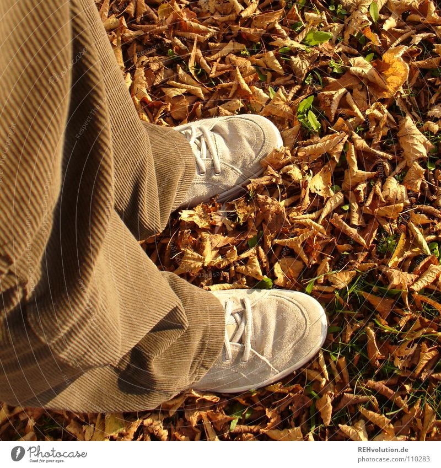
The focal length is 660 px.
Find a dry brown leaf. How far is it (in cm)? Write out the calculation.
Position in the image: (413, 141)
Endpoints: (404, 117), (419, 159)
Apparent span = √((419 − 404)² + (159 − 117)²) = 45 px
Actual span ≈ 5.7 cm
Depth = focal length × actual span ÷ apparent span = 660 × 5.7 ÷ 45 = 83.6 cm
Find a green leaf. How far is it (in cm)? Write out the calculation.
Position in the image: (317, 37)
Endpoints: (303, 40), (332, 35)
Apparent span = √((332 − 303)² + (40 − 35)²) = 29 px
Actual span ≈ 3.9 cm
Depth = focal length × actual span ÷ apparent span = 660 × 3.9 ÷ 29 = 88.8 cm
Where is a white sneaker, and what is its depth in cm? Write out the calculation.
Position in the image: (264, 338)
Endpoints: (197, 390), (314, 299)
Apparent span = √((314 − 197)² + (390 − 299)²) = 148 px
Actual span ≈ 17.8 cm
Depth = focal length × actual span ÷ apparent span = 660 × 17.8 ÷ 148 = 79.4 cm
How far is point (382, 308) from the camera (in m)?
0.807
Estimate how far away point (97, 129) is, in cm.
56.1
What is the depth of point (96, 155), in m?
0.568
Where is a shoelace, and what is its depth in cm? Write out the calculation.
Position in the image: (241, 329)
Endpoints: (242, 361), (243, 297)
Apparent span = √((243 − 242)² + (361 − 297)²) = 64 px
Actual span ≈ 7.7 cm
Depth = focal length × actual span ÷ apparent span = 660 × 7.7 ÷ 64 = 79.4 cm
